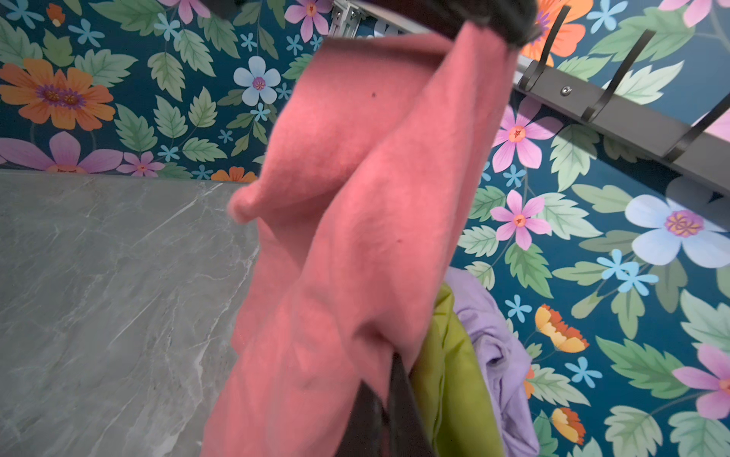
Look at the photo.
Q1. i need the depth for the black hook rail
A1. The depth is 25.8cm.

Q2. Depth to the spot at pixel x=332, y=151, please.
A2. Depth: 8.2cm.

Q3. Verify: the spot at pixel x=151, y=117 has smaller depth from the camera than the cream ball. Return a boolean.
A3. I'd need a view that shows the cream ball, and this one doesn't.

